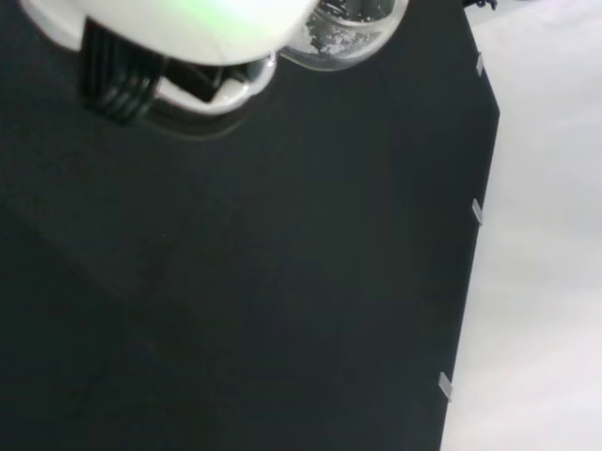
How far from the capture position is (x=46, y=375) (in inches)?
12.08

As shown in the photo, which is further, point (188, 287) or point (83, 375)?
point (188, 287)

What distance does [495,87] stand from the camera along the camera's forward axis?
1071mm

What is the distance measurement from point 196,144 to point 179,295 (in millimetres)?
108

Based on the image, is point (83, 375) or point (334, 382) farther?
point (334, 382)

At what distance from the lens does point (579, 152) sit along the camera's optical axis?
88.1cm

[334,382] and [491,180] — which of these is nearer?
[334,382]

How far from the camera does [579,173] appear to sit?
859 millimetres

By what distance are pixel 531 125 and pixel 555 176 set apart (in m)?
0.127

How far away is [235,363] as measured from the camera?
0.428m

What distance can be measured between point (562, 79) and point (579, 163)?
0.204 m

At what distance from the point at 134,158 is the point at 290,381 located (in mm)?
230

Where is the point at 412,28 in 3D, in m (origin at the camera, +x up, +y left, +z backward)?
(0.257, -0.141, -0.750)

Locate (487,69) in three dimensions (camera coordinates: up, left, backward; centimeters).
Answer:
(30.0, -34.9, -109.9)

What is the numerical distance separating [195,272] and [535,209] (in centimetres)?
63.1

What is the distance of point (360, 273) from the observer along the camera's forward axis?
0.593 meters

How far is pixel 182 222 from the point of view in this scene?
39.4 centimetres

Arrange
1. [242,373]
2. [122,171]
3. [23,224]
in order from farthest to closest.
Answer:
[242,373]
[122,171]
[23,224]

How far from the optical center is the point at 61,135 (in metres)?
0.325

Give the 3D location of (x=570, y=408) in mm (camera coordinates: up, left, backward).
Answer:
(-212, -309, -673)

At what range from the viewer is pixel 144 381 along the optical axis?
1.177 ft

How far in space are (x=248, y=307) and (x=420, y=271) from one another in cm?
33.3

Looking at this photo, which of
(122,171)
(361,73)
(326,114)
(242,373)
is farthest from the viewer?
(361,73)
